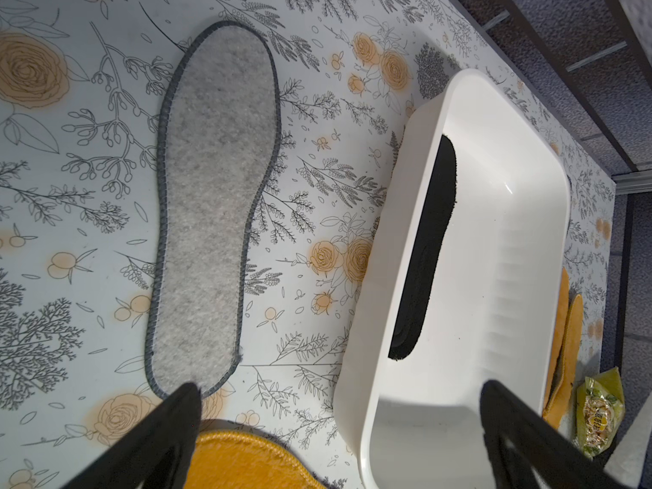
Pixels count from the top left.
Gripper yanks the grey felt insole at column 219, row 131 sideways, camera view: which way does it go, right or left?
right

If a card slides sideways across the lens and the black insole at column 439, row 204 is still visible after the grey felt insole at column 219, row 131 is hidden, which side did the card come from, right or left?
left

